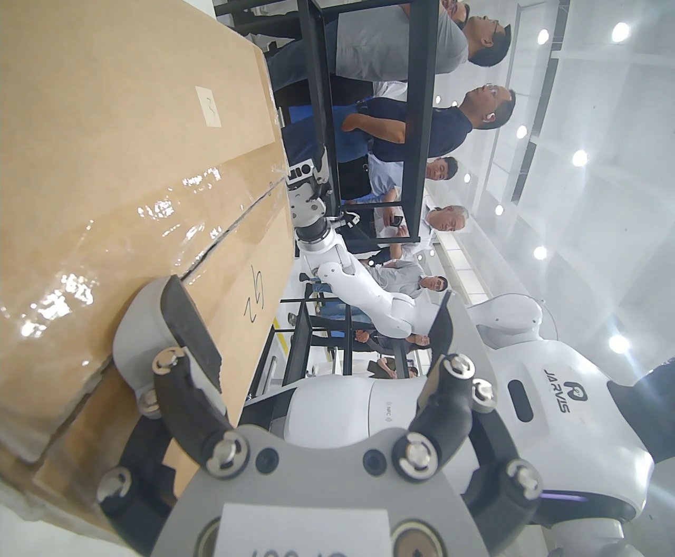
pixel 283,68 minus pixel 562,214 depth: -251.5 centimeters
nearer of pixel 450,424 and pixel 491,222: pixel 450,424
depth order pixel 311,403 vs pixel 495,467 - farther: pixel 311,403
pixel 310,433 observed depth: 49.5 centimeters
